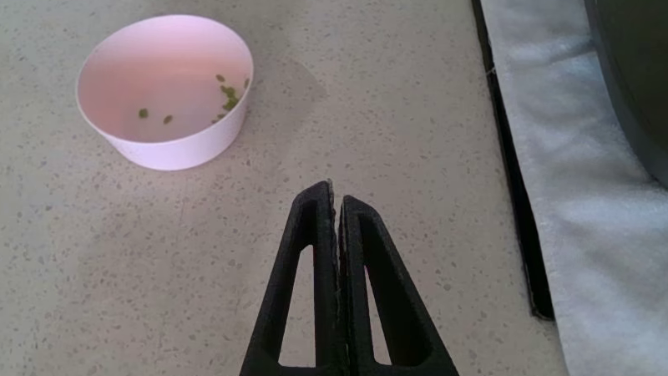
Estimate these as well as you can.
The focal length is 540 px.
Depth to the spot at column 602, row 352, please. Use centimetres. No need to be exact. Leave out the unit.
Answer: 31
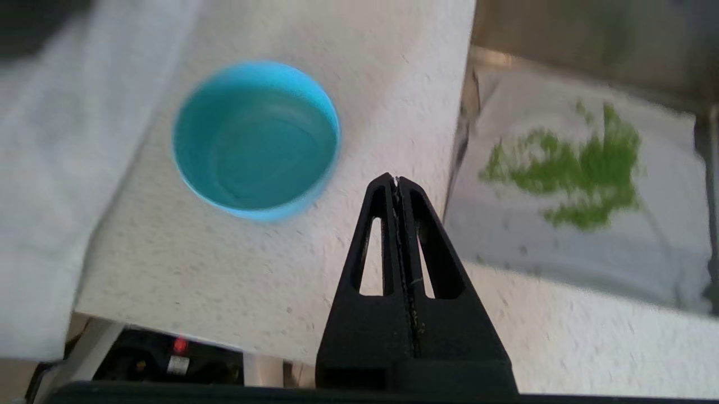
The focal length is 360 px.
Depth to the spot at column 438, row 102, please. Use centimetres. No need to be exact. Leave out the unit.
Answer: 31
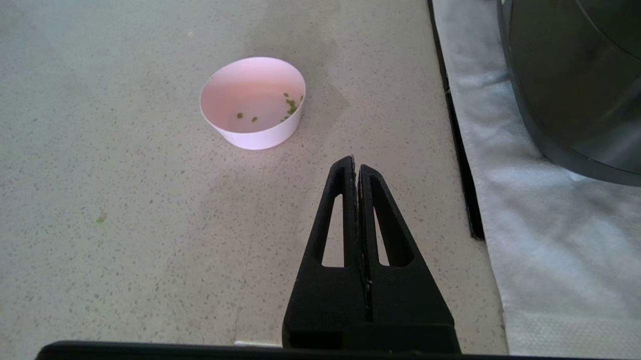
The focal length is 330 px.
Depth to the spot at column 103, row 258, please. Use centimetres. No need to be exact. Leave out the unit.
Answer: 32
